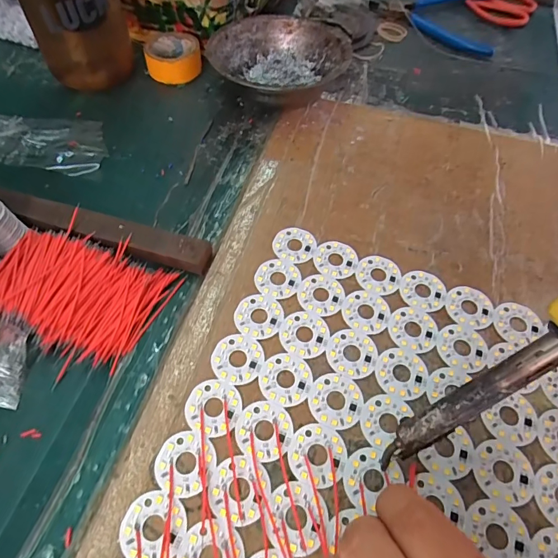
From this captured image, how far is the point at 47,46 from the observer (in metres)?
0.357

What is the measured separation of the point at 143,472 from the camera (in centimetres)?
21.5

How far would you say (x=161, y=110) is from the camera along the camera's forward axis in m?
0.379

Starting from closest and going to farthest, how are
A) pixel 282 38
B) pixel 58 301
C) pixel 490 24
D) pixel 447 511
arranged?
pixel 447 511, pixel 58 301, pixel 282 38, pixel 490 24

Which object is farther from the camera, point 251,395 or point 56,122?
point 56,122

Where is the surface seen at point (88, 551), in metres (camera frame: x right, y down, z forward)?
(-0.089, 0.127, 0.197)

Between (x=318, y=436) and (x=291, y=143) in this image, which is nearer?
(x=318, y=436)

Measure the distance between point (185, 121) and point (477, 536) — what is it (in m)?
0.364

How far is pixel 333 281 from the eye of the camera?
0.912 feet

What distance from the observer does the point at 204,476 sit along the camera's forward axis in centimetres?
21.4

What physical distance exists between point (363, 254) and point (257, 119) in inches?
6.82

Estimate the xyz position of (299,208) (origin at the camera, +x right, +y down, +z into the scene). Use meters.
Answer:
(0.016, -0.054, 0.313)

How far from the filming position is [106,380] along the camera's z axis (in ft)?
0.795

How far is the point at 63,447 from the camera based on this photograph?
0.736 ft

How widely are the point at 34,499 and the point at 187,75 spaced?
364 millimetres

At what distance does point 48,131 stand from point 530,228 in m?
0.402

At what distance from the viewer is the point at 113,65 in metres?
0.384

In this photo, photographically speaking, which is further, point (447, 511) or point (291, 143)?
point (291, 143)

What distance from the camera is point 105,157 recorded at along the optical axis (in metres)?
0.341

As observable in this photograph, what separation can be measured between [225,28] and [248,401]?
0.346 m

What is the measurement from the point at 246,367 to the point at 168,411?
0.162ft

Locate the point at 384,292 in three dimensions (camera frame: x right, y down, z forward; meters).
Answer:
(0.070, 0.009, 0.275)

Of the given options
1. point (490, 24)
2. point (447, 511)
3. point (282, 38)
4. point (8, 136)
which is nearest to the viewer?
point (447, 511)
